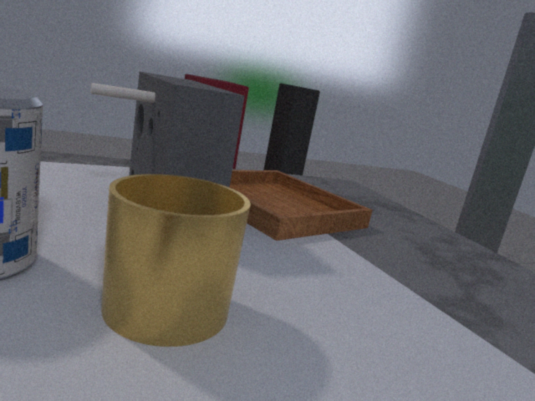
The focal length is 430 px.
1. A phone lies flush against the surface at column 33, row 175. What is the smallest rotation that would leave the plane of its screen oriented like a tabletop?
90 degrees
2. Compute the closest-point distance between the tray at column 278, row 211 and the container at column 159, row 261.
12.8 cm
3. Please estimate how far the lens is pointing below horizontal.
15 degrees
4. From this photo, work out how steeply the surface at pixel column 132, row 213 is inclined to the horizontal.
89 degrees
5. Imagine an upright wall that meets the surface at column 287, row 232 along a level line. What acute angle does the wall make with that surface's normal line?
90 degrees
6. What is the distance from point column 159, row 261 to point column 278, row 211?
27.9 cm
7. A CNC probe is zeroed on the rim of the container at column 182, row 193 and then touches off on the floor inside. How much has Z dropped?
7.0 cm
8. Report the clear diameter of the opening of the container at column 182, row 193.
7.2 cm
